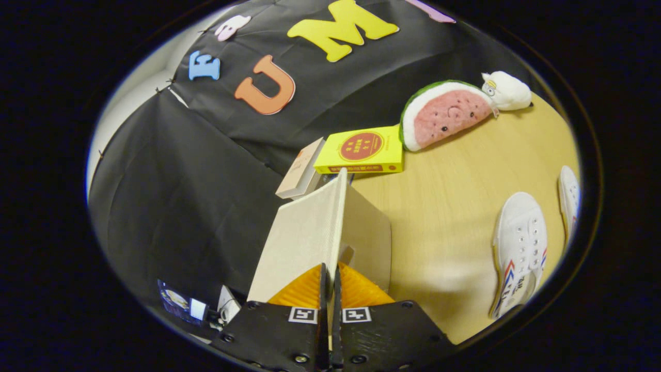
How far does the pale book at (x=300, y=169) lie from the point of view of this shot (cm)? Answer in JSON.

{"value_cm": 58.2}

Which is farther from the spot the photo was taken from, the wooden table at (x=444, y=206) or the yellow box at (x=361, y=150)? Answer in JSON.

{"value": "yellow box"}

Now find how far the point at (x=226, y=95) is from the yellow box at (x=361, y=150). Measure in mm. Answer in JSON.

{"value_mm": 854}

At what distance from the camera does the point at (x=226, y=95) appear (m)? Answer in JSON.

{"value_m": 0.630}

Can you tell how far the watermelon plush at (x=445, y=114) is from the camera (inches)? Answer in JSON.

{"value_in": 11.2}

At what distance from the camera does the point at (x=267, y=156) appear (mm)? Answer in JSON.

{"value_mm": 948}

